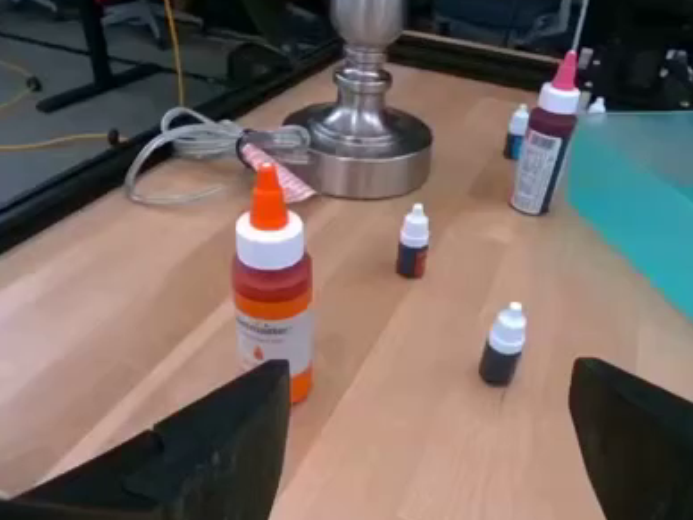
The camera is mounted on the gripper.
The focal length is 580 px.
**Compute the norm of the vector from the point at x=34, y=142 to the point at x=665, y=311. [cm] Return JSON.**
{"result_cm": 275.9}

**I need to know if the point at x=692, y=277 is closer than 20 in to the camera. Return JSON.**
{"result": true}

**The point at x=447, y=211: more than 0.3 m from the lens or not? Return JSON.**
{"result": true}

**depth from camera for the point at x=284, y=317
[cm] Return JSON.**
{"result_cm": 24.9}

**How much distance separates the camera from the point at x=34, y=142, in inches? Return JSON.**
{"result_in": 101.8}

